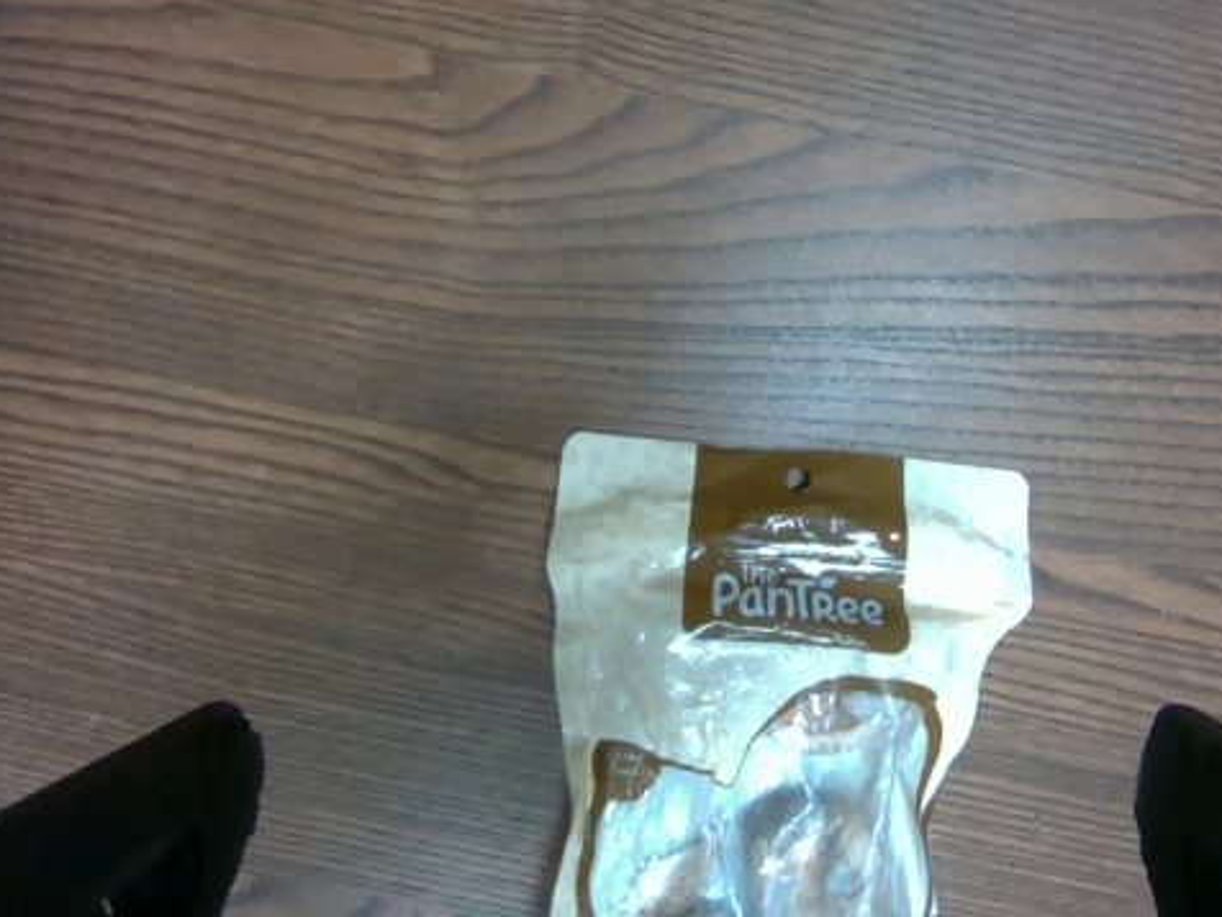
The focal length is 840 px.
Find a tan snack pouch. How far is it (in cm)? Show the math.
Pixel: (797, 584)
Endpoints: (558, 675), (979, 675)
Span in pixels = 979 - 558 = 421 px
True span: about 13.9 cm
Depth = focal length * true span / span in pixels = 840 * 13.9 / 421 = 27.7 cm
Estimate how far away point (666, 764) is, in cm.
26.7
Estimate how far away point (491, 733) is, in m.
0.28
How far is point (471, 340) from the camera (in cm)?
27.3
